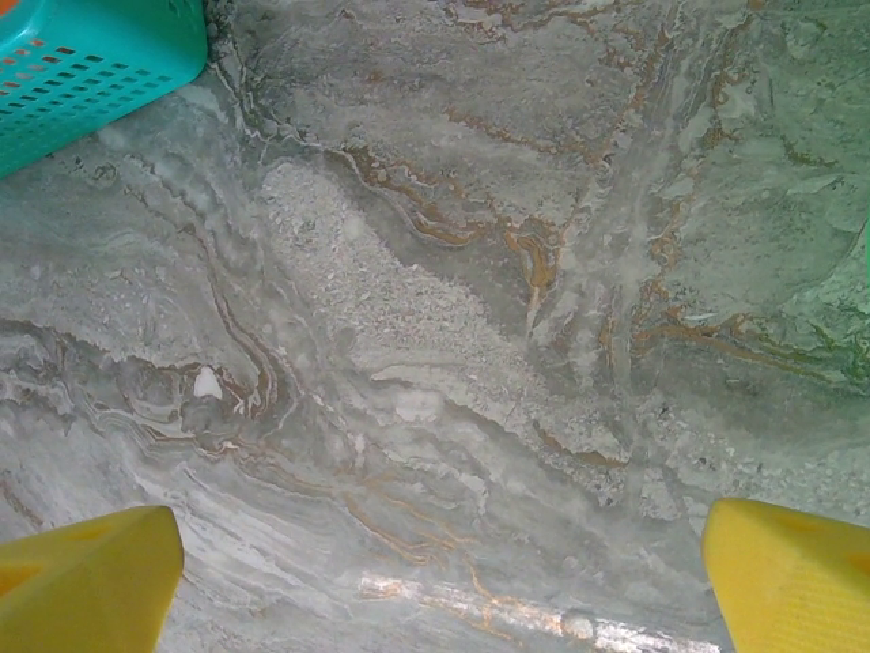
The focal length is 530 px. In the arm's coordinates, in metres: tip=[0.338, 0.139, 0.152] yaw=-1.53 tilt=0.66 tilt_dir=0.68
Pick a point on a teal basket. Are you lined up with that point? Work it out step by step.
Teal basket: pixel (83, 61)
Going straight down, the gripper lands at: (580, 432)
Gap right in the picture ~ -0.209 m
Gap up in the picture ~ 0.174 m
Picture right, in the arm's axes = (cos(yaw), sin(yaw)) = (cos(-1.53), sin(-1.53)) = (0.041, -0.999)
Picture up, in the arm's axes = (-sin(yaw), cos(yaw)) = (0.999, 0.041)
Move = gap right * picture right + gap up * picture up = -0.209 * (0.041, -0.999) + 0.174 * (0.999, 0.041) = (0.165, 0.216) m
Goal = tip + move = (0.338, 0.139) + (0.165, 0.216) = (0.503, 0.355) m
Length of the move = sqrt(0.165**2 + 0.216**2) = 0.272 m
Lined up (within 0.02 m)? 0.272 >= 0.02, so no
